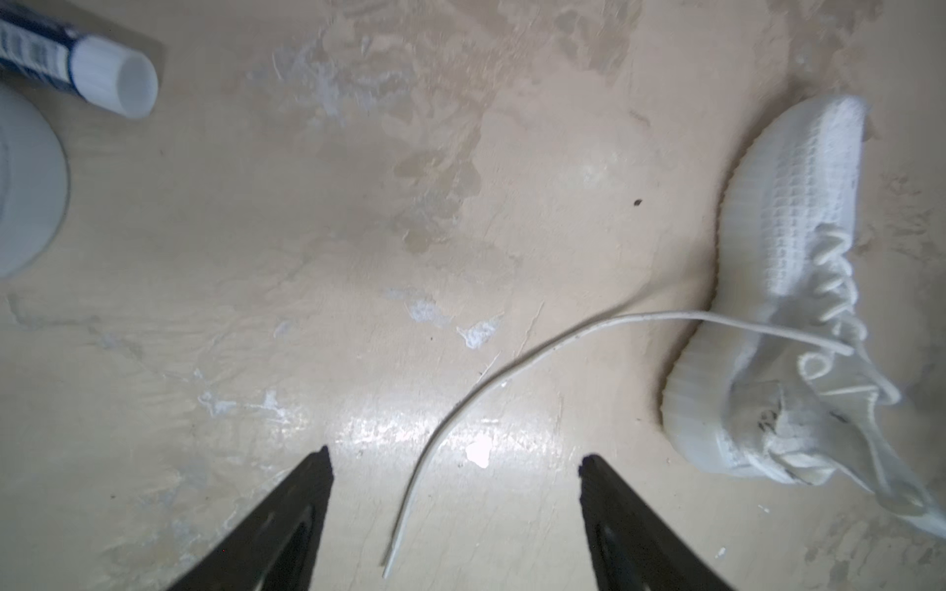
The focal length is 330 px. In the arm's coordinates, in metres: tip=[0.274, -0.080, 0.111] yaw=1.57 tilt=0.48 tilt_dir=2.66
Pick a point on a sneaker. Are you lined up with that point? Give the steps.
Sneaker: pixel (770, 403)
Spot straight below the gripper: (410, 372)
Error right in the image ≈ 0.185 m
Error up in the image ≈ -0.012 m
Image right, in the arm's axes = (cos(yaw), sin(yaw)) = (cos(1.57), sin(1.57)) = (0.001, 1.000)
Image up, in the arm's axes = (-sin(yaw), cos(yaw)) = (-1.000, 0.001)
Move = error right × image right + error up × image up = 0.185 × (0.001, 1.000) + (-0.012) × (-1.000, 0.001) = (0.012, 0.185) m
New position = tip + move = (0.274, -0.080) + (0.012, 0.185) = (0.286, 0.105) m
Distance to move = √(0.012² + 0.185²) = 0.185 m
Lined up (within 0.02 m)? 0.185 ≥ 0.02, so no
